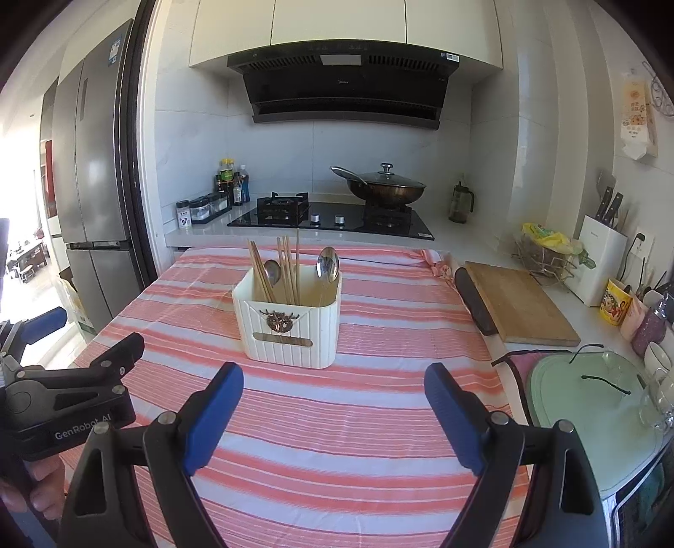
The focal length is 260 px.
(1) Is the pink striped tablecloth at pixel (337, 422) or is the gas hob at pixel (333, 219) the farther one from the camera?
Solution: Looks like the gas hob.
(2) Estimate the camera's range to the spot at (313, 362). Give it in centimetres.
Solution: The depth is 41.1 cm.
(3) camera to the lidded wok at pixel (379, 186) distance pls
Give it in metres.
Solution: Depth: 0.846 m.
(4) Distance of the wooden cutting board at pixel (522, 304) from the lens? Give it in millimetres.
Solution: Roughly 458 mm from the viewpoint.
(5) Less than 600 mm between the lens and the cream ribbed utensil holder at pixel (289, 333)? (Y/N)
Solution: Y.
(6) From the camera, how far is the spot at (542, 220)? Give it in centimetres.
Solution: It's roughly 70.4 cm from the lens.
